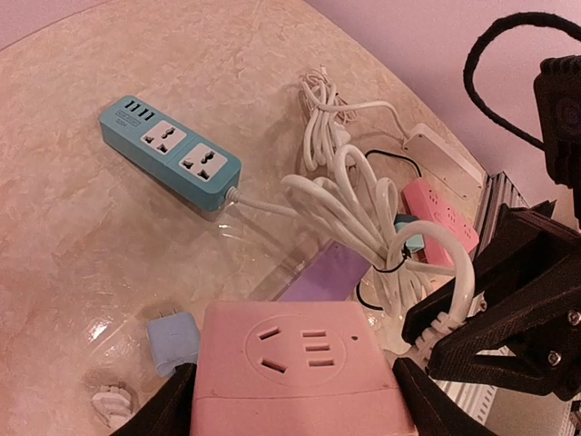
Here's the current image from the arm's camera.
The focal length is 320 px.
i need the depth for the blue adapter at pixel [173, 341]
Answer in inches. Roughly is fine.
9 in

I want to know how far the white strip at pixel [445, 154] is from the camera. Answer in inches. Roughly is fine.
18 in

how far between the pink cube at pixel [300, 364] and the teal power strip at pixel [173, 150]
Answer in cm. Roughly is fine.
25 cm

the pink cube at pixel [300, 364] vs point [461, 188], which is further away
point [461, 188]

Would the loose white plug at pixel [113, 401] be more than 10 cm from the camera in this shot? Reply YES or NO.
YES

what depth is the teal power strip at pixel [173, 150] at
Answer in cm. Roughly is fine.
29 cm

